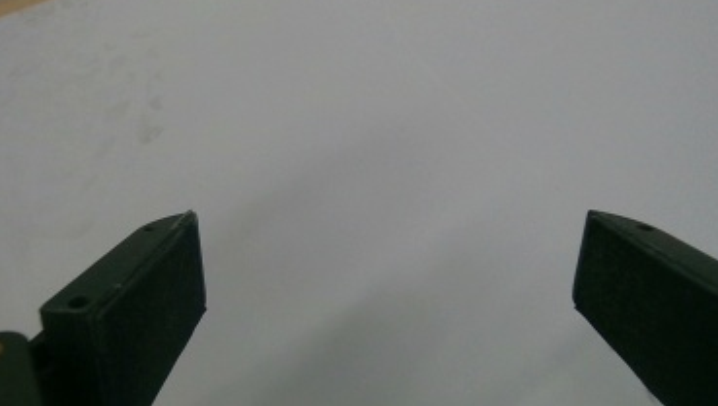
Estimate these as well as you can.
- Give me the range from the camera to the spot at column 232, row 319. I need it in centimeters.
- 14.5 cm
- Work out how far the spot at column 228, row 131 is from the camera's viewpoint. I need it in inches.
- 7.8 in
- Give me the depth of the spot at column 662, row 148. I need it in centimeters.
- 17.1 cm
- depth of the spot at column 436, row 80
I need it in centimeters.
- 20.6 cm
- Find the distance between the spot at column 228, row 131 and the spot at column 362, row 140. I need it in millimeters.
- 65 mm
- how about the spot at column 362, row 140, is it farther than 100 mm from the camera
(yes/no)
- yes
